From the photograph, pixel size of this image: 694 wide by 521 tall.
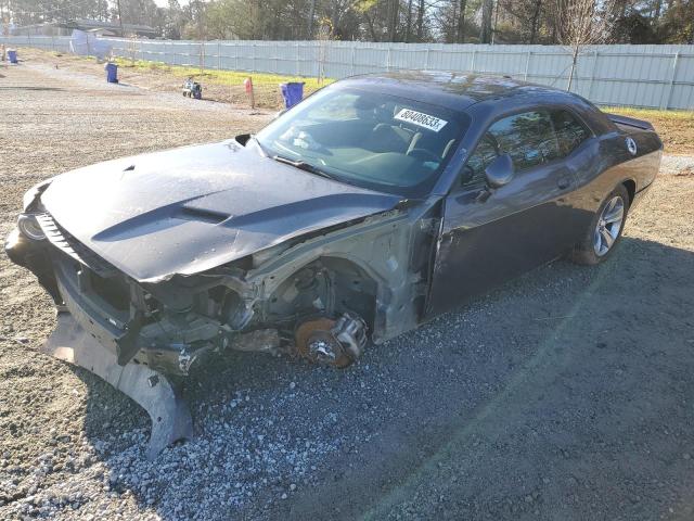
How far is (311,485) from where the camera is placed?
259 centimetres

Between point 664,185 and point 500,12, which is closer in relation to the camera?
point 664,185

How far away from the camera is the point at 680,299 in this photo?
4.71 m

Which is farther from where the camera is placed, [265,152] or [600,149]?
[600,149]

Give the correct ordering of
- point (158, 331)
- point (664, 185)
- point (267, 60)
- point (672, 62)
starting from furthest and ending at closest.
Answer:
point (267, 60) → point (672, 62) → point (664, 185) → point (158, 331)

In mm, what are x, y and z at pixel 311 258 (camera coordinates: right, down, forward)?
(-172, -8, 2725)

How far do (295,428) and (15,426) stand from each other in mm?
1408

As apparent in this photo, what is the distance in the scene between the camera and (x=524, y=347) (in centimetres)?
388

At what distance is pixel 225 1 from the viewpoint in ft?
181

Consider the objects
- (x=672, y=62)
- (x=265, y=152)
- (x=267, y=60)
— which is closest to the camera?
(x=265, y=152)

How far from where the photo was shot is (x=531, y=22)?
38406 mm

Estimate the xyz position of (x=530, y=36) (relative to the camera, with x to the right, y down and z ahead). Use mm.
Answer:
(12655, -15418, 38469)

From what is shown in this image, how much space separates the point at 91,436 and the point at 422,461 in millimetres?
1650

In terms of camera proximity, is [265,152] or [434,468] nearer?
[434,468]

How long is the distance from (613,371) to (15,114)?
14855mm

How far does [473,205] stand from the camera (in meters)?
3.49

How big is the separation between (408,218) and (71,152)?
812 centimetres

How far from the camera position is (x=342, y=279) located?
3.20 meters

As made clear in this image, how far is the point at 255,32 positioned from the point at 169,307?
56226 mm

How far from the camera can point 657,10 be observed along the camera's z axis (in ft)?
101

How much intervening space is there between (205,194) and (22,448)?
1.52 m

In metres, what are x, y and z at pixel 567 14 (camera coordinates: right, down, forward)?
(7.65, -8.52, 19.38)

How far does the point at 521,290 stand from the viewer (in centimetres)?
474
